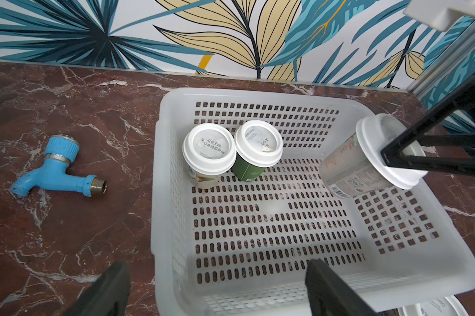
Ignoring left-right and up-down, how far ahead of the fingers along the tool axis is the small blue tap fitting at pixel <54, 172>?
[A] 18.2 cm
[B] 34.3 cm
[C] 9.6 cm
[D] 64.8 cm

A

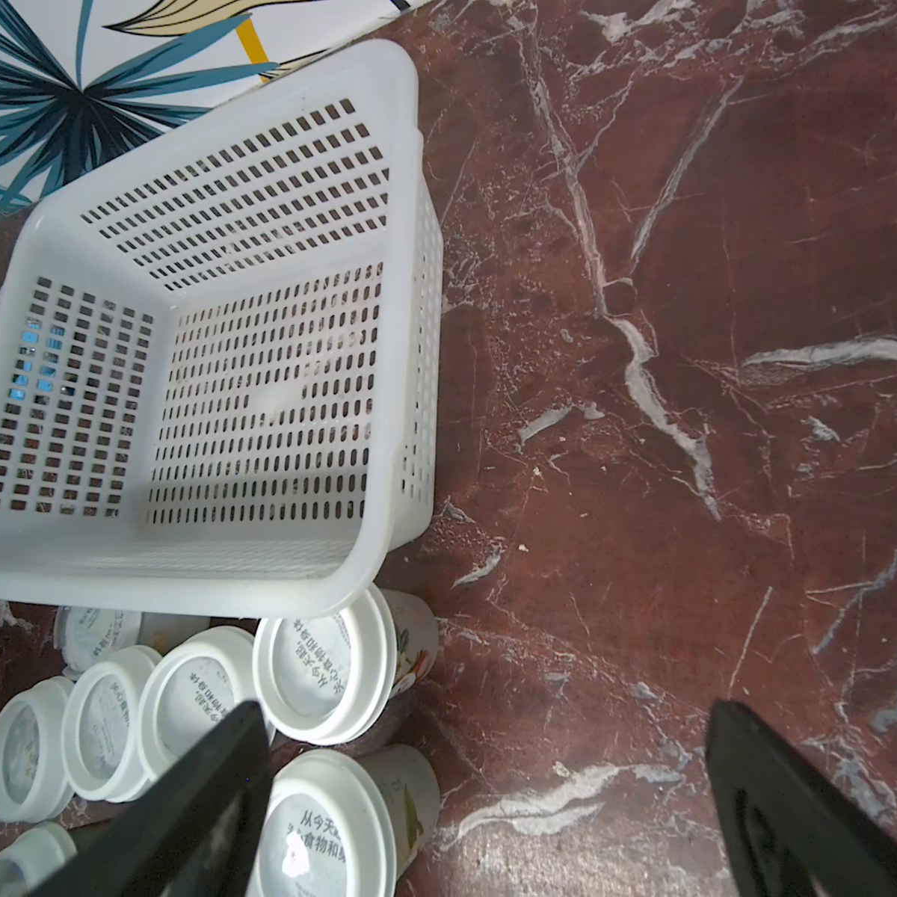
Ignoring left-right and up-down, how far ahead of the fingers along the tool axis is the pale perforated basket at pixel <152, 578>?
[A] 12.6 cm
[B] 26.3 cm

A

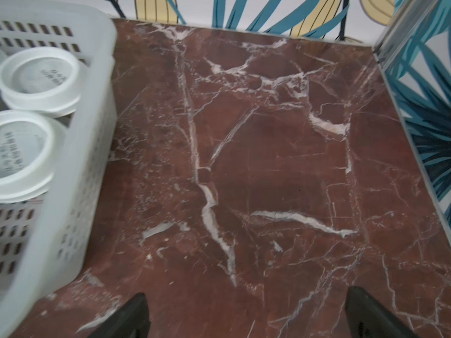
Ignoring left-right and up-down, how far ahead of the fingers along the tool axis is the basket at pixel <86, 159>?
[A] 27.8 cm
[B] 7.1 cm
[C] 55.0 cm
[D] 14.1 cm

B

